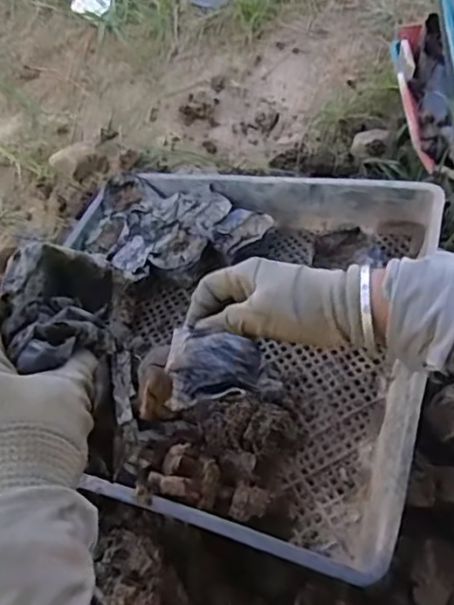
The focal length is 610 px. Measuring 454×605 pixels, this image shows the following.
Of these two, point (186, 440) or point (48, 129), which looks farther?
point (48, 129)

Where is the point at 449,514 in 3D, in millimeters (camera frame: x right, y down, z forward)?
(224, 214, 617)

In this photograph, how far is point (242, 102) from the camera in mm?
1059

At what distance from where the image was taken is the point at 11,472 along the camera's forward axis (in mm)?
223

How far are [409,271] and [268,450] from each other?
23.2cm

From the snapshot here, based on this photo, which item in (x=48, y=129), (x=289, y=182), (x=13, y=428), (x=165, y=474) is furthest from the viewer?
(x=48, y=129)

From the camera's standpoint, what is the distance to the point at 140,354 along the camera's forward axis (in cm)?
65.1

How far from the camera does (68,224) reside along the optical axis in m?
0.905

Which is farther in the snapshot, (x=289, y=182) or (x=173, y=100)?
(x=173, y=100)

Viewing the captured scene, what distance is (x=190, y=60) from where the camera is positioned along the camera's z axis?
3.659 feet

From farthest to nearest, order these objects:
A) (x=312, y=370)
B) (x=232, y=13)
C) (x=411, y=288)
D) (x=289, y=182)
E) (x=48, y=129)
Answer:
(x=232, y=13) → (x=48, y=129) → (x=289, y=182) → (x=312, y=370) → (x=411, y=288)

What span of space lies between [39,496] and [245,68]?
1.012 meters

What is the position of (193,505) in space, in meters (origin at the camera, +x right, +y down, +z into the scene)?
(-0.028, 0.167, 0.500)

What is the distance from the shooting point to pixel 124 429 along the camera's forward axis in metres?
0.295

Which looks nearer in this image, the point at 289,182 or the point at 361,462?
the point at 361,462

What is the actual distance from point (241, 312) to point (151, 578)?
0.768ft

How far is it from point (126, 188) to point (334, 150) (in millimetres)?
352

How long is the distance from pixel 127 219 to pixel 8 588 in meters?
0.594

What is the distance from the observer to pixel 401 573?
23.49 inches

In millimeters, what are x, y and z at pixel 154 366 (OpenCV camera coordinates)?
(-65, 58, 554)

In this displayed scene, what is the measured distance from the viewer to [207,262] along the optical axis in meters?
0.692

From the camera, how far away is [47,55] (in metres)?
1.148

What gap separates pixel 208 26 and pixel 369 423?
0.881 m
